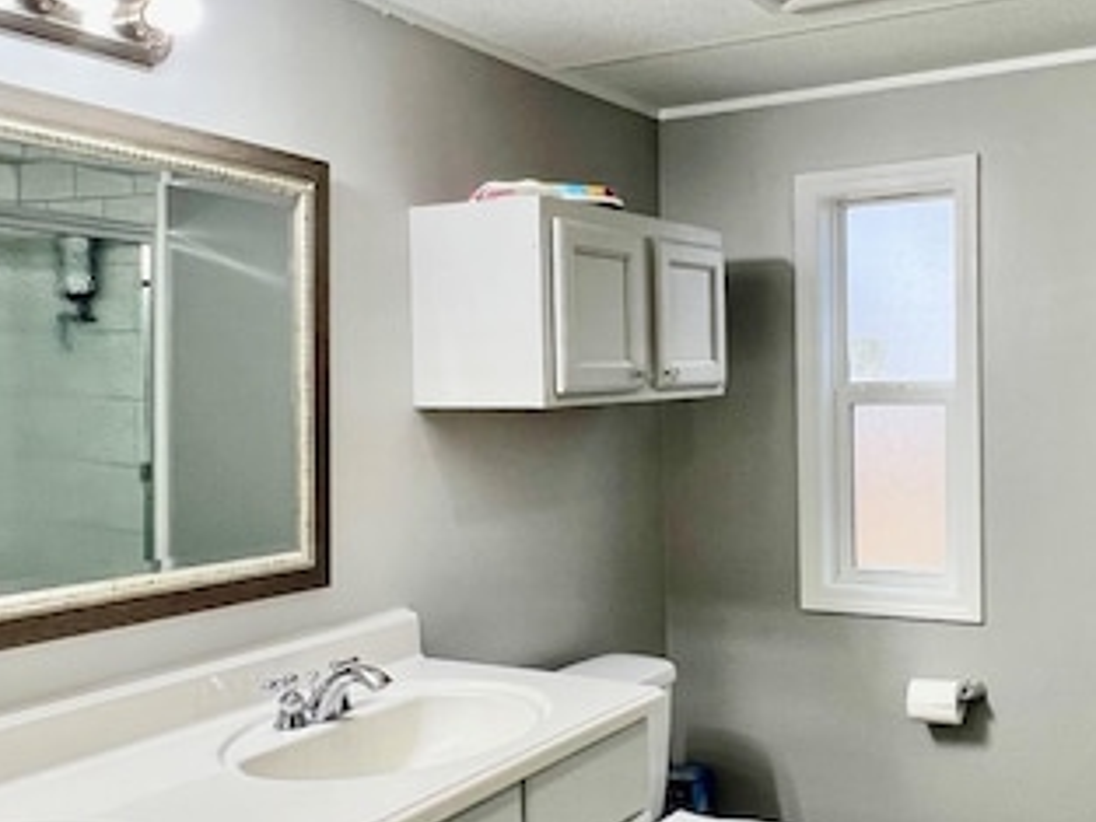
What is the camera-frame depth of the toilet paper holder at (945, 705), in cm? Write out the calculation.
Opposite edges: (904, 694), (985, 699)
Actual size parallel to the image plane ≈ 19.9 cm
Size in pixels = √((985 - 904)² + (699 - 694)²) = 81 px
Focal length ≈ 1210 px
Distance from the camera = focal length · actual size / size in pixels = 1210 · 19.9 / 81 = 297.3 cm
